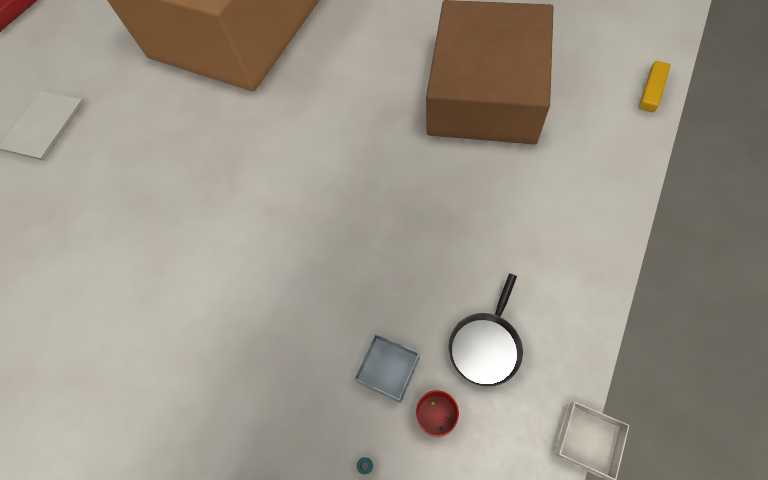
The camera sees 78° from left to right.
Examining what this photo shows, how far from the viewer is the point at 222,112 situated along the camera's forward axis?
63.40 inches

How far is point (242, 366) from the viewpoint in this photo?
123.3 cm

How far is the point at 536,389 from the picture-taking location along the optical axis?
1146 mm

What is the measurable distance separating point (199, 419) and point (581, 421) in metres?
0.92

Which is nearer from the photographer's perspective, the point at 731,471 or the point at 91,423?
the point at 91,423

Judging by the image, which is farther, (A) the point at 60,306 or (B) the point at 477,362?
(A) the point at 60,306

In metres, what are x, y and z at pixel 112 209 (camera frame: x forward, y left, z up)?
(1.479, 0.846, 0.095)

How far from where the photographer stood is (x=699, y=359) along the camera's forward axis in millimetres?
1931

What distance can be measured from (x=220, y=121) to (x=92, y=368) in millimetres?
842

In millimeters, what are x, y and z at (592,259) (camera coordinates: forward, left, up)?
(1274, -559, -52)

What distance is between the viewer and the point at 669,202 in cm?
223.9

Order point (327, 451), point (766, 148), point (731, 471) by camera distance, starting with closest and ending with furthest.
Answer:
1. point (327, 451)
2. point (731, 471)
3. point (766, 148)

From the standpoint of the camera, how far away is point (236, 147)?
1541 millimetres

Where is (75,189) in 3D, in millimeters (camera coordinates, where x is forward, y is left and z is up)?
(1525, 991, 162)

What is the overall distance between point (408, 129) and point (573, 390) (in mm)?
888

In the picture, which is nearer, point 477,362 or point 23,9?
point 477,362

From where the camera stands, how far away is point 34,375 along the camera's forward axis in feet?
4.17

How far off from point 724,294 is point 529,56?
4.770 ft

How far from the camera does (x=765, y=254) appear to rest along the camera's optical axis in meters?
2.09

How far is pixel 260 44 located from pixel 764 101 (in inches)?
98.91

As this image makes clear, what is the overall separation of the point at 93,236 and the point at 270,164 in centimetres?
57.5

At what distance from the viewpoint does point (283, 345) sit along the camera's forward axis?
1.25 metres

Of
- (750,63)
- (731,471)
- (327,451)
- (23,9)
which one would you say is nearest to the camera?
(327,451)
